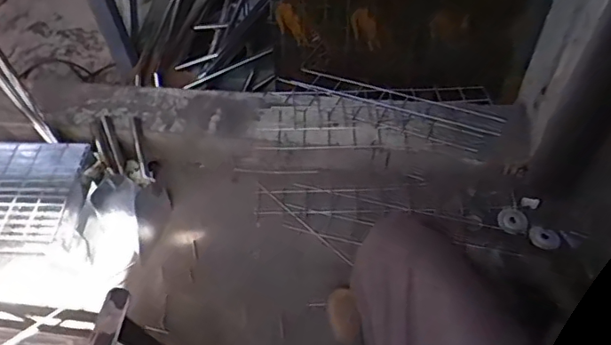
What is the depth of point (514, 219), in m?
1.106
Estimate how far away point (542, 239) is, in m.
1.073
